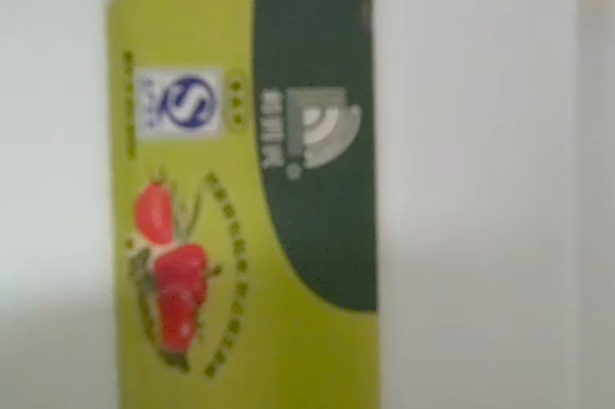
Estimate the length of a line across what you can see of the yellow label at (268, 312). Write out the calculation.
Actual span ≈ 2.8 cm
Opposite edges: (118, 315), (375, 310)
Span in pixels = √((375 − 118)² + (315 − 310)²) = 257 px
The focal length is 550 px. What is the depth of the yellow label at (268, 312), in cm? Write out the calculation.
Depth = focal length × actual span / span in pixels = 550 × 2.8 / 257 = 6.0 cm
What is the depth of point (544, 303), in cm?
6.3
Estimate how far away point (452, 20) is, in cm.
6.1
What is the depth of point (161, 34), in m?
0.060
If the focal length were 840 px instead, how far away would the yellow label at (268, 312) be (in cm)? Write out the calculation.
Depth = focal length × actual span / span in pixels = 840 × 2.8 / 257 = 9.2 cm
